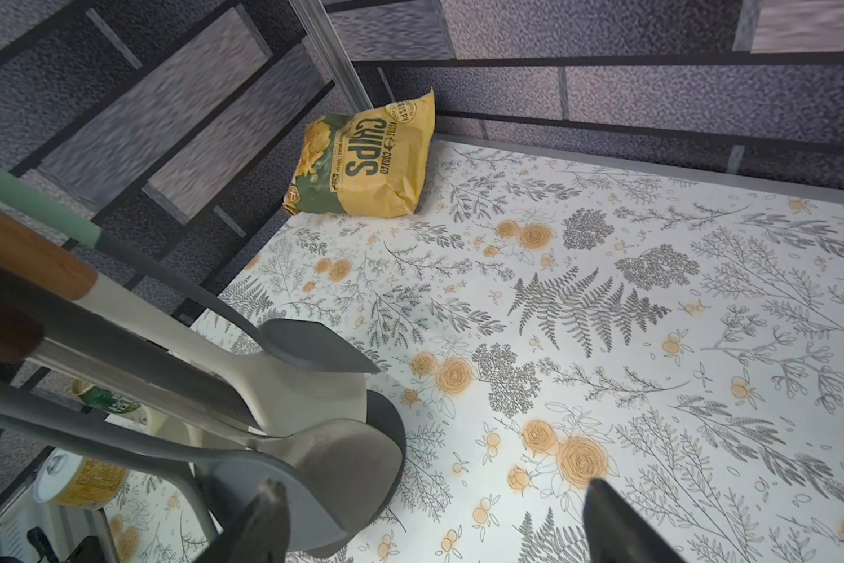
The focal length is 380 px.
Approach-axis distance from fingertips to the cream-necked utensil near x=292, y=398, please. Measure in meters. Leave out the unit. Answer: 0.151
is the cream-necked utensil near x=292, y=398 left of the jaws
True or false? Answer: true
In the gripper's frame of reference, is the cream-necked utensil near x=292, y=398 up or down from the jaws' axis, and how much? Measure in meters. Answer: 0.106 down
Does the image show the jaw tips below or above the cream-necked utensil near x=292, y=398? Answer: below
